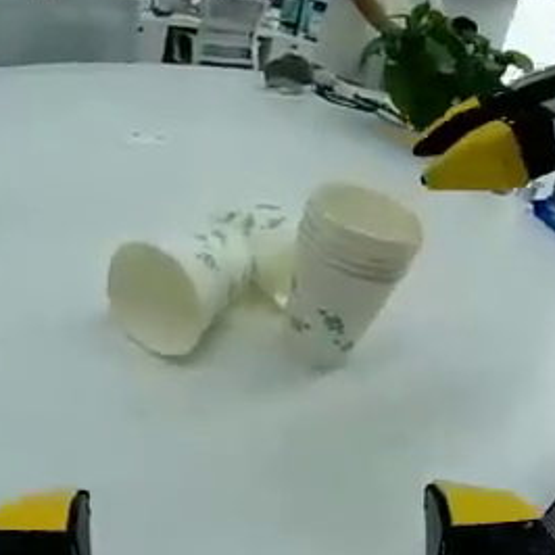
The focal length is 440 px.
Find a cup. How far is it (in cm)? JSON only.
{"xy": [357, 245], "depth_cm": 23.7}
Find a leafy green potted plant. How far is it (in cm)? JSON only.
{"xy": [441, 63], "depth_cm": 66.9}
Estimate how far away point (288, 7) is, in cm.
339.4
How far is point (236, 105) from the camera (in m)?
0.792
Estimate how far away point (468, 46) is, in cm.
67.1
